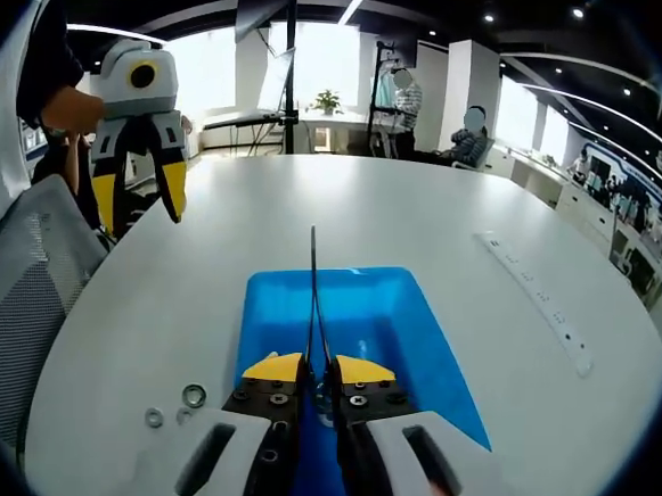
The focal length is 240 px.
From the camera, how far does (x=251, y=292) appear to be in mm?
154

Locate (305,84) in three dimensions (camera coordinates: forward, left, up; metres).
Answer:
(3.217, 0.374, 2.627)

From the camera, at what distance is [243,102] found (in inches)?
132.26

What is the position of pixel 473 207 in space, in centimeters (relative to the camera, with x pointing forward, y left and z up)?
(45.7, -31.2, 8.8)

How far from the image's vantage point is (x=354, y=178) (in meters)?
0.525

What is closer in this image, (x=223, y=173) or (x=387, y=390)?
(x=387, y=390)

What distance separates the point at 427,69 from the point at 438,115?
88.0cm

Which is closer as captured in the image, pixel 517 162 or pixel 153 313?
pixel 153 313

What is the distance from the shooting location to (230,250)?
271mm

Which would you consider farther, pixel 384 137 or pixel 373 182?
pixel 384 137

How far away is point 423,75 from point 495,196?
4.033m

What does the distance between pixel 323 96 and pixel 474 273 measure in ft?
10.102

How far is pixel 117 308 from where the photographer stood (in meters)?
0.171

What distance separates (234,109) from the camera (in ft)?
11.176

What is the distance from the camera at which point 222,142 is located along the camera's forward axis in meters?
3.793

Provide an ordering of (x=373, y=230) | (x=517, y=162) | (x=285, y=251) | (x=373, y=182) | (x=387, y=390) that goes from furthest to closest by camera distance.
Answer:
(x=517, y=162) → (x=373, y=182) → (x=373, y=230) → (x=285, y=251) → (x=387, y=390)

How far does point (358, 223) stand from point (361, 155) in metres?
2.555

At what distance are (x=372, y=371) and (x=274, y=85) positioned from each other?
0.913m

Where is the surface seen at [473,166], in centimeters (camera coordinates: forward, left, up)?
(183.9, -130.9, 73.9)

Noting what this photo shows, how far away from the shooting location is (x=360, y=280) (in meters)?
0.180

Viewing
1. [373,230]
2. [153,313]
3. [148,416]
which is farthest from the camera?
[373,230]

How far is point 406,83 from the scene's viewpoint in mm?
1747

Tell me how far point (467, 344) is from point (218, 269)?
26.4cm
